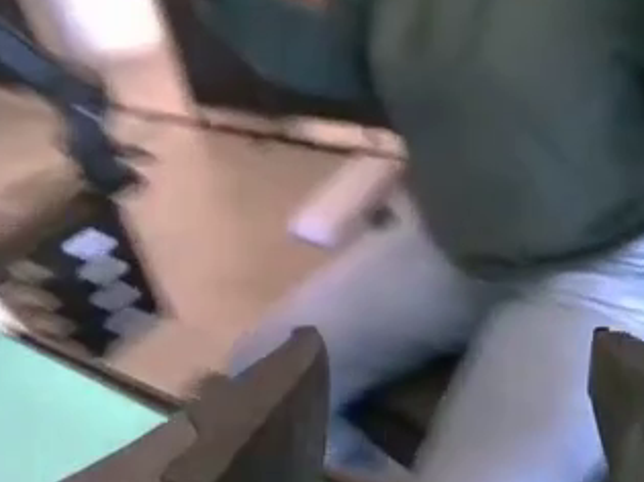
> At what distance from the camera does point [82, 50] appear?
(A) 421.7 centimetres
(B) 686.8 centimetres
(A)
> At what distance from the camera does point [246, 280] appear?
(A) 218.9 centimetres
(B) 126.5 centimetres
(A)
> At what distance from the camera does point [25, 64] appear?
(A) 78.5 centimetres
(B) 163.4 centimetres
(A)
